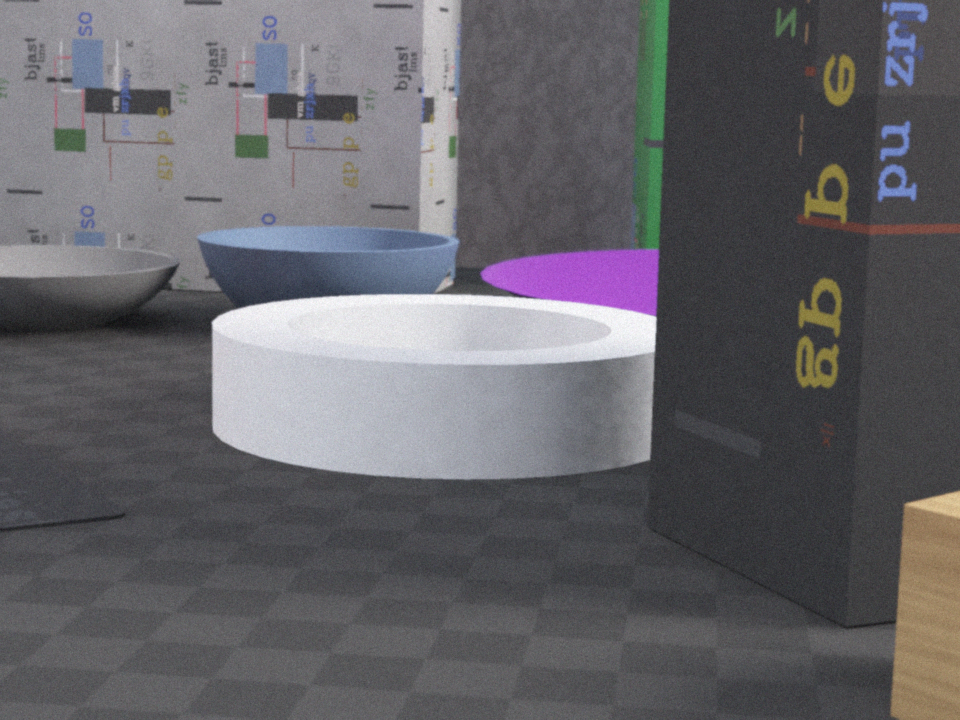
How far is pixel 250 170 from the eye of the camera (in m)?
0.64

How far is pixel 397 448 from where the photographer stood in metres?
0.37

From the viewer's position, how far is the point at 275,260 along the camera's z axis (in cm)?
52.7

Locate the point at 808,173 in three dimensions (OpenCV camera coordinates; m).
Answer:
(0.051, -0.029, 0.277)

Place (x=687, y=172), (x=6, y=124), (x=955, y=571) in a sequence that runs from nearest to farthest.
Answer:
(x=955, y=571), (x=687, y=172), (x=6, y=124)

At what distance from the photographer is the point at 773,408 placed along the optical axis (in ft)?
0.95

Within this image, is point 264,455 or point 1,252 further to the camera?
point 1,252

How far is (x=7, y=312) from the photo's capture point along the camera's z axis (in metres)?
0.53

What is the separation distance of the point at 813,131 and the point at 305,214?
1.246 ft

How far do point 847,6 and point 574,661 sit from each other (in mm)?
105

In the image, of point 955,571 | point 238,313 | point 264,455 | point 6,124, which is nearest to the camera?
point 955,571

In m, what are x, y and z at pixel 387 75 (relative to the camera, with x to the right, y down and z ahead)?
(-0.032, -0.100, 0.623)

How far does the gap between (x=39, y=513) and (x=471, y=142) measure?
13.975 ft

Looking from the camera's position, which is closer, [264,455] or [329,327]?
[264,455]

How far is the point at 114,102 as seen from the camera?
0.65 metres

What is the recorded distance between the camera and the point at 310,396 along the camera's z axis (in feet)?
1.22

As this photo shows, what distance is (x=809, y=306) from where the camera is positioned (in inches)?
10.95

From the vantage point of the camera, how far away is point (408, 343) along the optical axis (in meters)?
0.46

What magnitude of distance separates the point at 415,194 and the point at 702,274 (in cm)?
32.9

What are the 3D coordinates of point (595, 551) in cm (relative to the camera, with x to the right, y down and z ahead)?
(2.0, 3.4, 31.5)

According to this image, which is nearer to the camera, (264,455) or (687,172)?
(687,172)

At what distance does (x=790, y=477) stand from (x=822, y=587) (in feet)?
0.06

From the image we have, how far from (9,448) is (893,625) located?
0.20m
